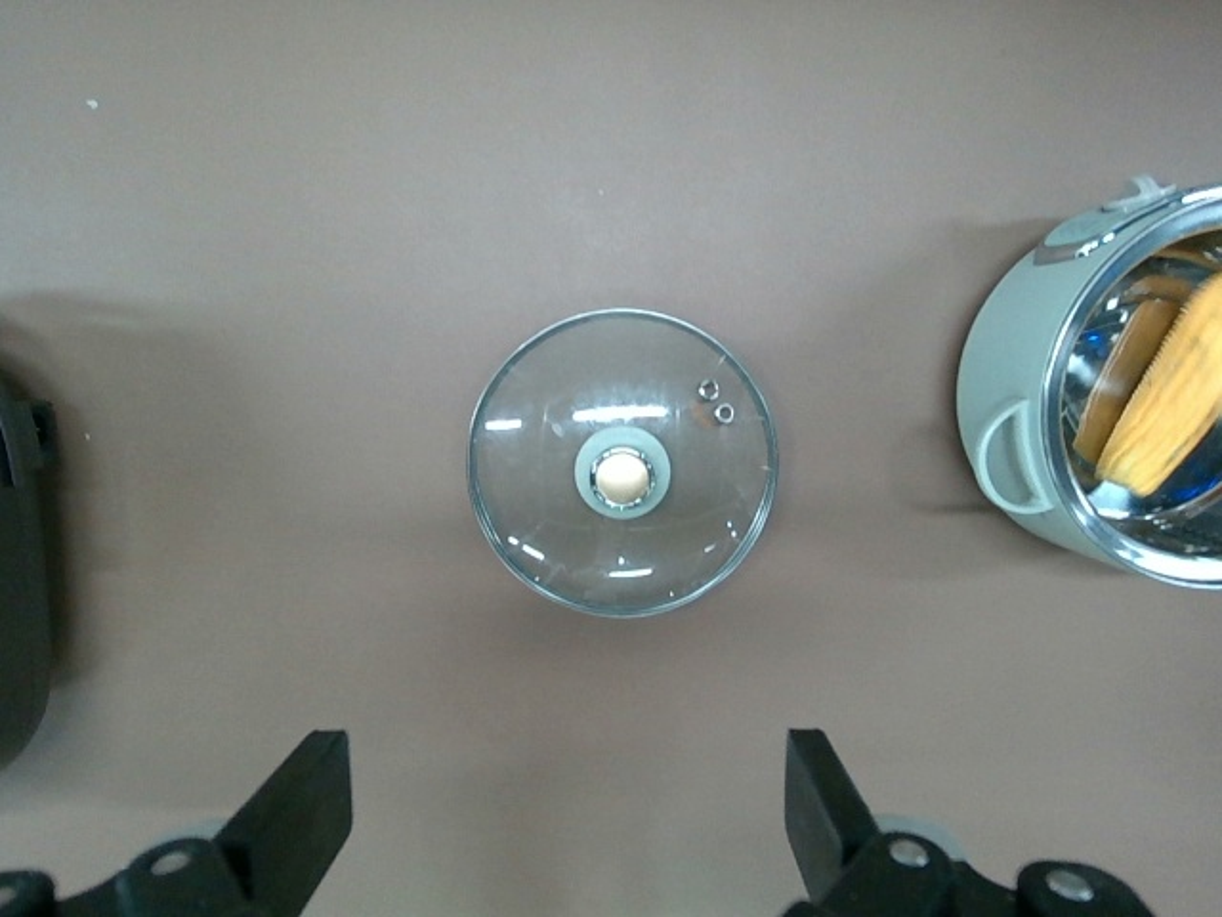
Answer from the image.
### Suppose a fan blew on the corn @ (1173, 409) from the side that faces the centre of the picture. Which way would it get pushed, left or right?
Right

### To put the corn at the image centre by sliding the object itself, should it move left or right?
Left

